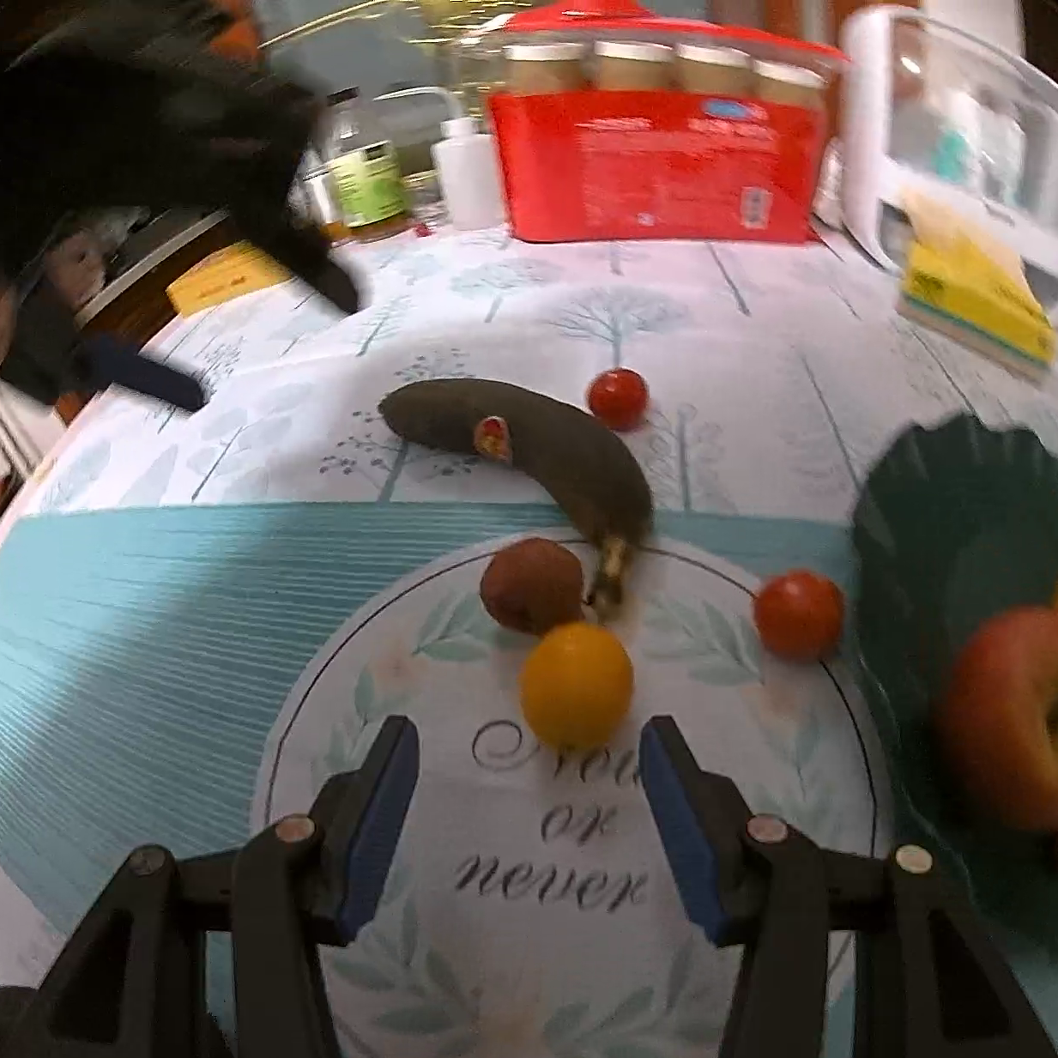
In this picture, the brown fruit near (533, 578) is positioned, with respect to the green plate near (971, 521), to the left.
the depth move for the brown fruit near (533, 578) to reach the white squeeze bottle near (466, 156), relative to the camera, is farther
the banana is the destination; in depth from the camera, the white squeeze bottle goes closer
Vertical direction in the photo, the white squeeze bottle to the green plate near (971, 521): down.
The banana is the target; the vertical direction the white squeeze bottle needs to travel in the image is down.
